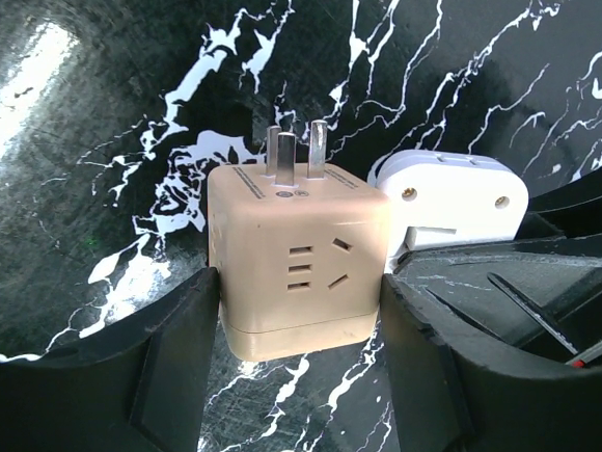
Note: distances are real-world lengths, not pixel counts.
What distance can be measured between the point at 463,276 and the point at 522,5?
0.140m

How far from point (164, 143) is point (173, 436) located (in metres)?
0.105

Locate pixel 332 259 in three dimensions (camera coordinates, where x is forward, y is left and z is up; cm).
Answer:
(13.2, -1.0, -1.1)

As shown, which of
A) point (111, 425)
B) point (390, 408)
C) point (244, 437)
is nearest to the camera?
point (111, 425)

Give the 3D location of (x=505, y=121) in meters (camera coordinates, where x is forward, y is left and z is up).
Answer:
(0.213, -0.109, 0.056)

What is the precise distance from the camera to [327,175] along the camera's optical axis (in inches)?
5.89

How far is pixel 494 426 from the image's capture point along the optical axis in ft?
0.199

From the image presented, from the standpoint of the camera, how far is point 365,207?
0.428 ft

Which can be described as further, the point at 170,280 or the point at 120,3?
the point at 170,280

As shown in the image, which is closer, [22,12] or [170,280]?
[22,12]

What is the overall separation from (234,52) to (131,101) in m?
0.043

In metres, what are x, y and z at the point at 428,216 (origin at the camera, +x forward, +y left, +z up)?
(0.150, -0.047, 0.003)

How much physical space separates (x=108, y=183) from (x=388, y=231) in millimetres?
106

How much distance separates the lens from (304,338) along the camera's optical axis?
0.458 feet

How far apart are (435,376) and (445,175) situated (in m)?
0.078

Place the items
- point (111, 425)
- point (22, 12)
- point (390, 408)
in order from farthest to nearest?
1. point (390, 408)
2. point (22, 12)
3. point (111, 425)

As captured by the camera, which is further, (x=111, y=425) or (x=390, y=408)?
(x=390, y=408)

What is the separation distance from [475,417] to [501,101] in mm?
187

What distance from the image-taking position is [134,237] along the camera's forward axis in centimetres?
16.5

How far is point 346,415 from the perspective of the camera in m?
0.242

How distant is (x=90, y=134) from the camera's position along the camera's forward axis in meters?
0.148

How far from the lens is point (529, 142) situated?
22.4cm

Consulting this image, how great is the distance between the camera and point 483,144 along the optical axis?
21.3cm
